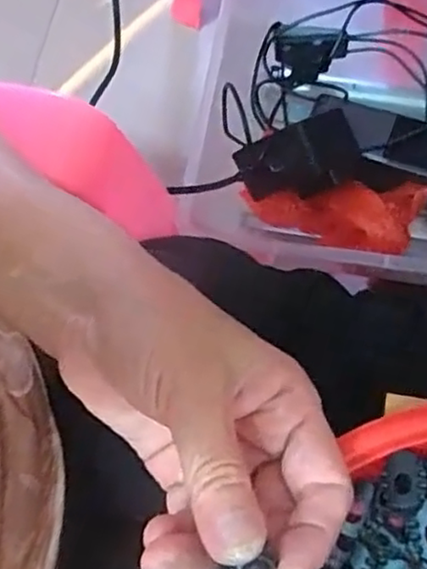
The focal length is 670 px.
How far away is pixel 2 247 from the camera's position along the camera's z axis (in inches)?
10.93

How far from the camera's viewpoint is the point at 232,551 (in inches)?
7.93

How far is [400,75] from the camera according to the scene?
2.081 ft

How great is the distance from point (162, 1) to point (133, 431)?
0.808 m

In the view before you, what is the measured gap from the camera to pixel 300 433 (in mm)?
239

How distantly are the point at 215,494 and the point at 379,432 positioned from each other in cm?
8.1

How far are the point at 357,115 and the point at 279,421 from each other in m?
0.389

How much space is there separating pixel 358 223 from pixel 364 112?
10.9 cm

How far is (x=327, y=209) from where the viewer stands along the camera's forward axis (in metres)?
0.543

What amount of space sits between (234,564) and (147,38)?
859 mm

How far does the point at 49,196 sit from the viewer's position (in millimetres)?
289

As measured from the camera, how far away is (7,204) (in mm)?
287

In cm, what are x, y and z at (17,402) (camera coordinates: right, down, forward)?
(-9.5, 5.7, 35.9)

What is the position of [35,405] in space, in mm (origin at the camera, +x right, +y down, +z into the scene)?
(-90, 60, 373)

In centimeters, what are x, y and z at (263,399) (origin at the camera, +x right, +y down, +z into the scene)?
(1.9, 4.0, 24.3)

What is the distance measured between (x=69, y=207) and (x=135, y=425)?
0.302ft

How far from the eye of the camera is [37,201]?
287 mm

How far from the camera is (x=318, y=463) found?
23.5 centimetres
